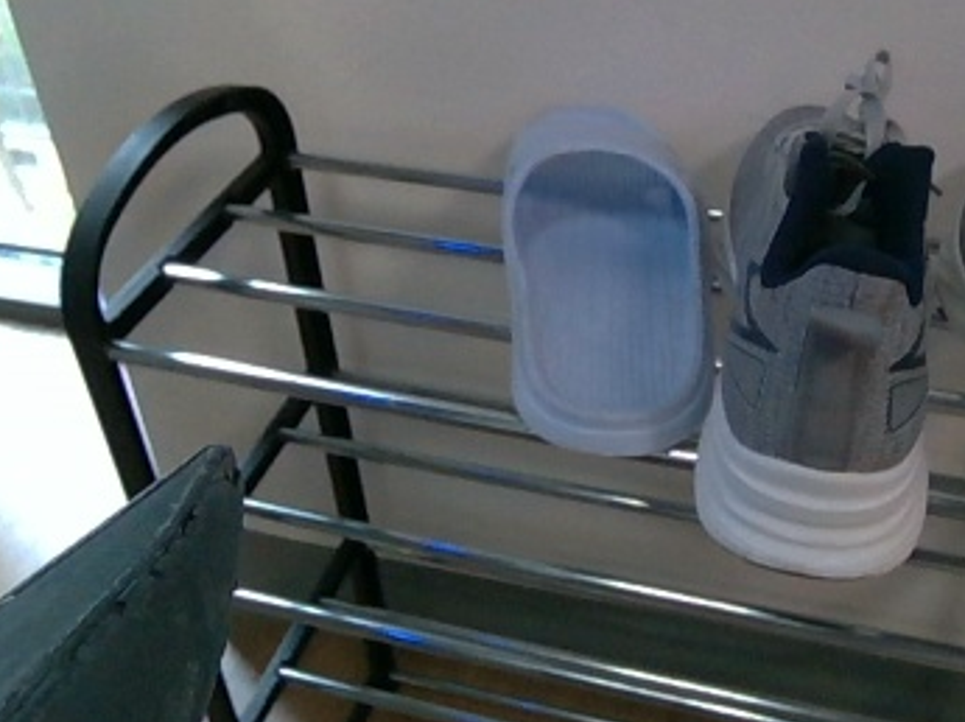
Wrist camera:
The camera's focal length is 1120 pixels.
Question: how far is the grey sneaker seen at (x=820, y=351) off the gripper centerline, left or right? Use a full sentence.
Answer: The lateral move that lines the hand up with the grey sneaker seen at (x=820, y=351) is 6.0 cm to the right.

Question: How much does the wrist need to advance for the fingertips to be even with the grey sneaker seen at (x=820, y=351)? Use a full sentence.
Answer: The along-axis distance from the fingertips to the grey sneaker seen at (x=820, y=351) works out to 22.4 cm.

